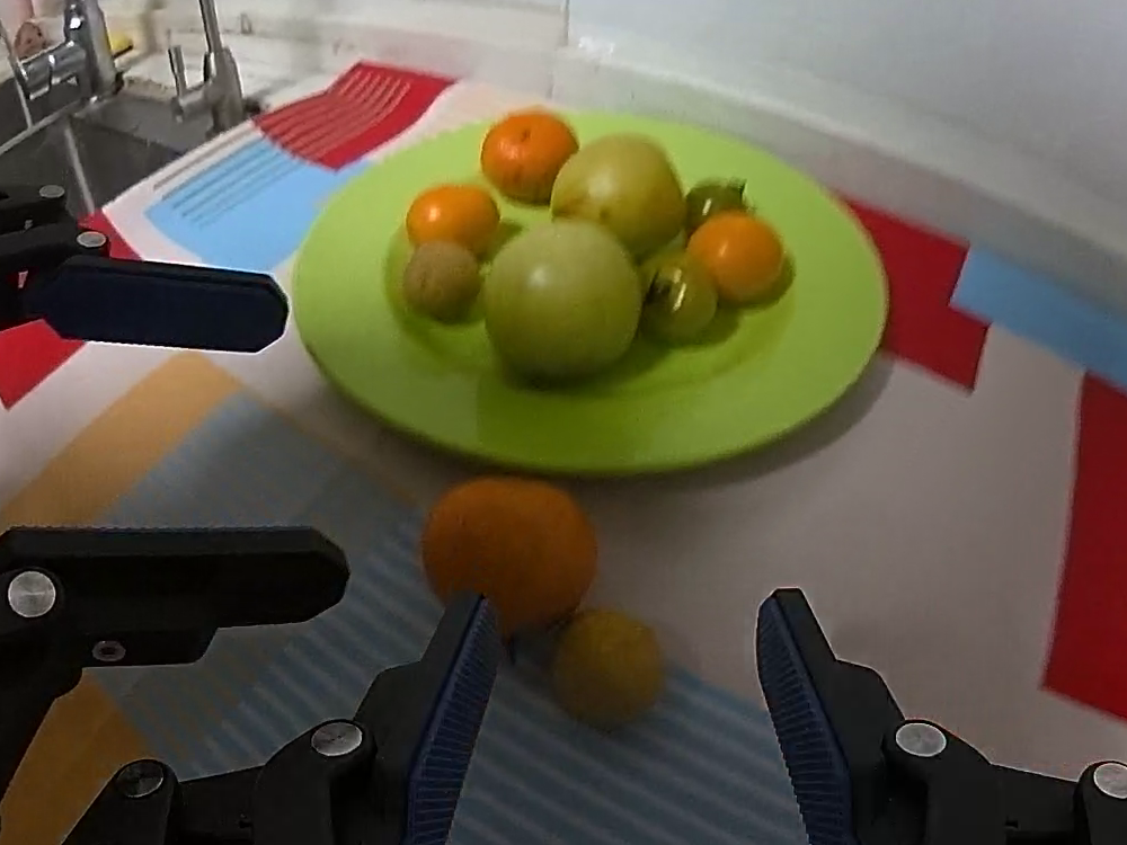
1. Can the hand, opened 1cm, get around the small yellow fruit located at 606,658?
no
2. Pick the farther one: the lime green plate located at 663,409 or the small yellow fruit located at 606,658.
the lime green plate
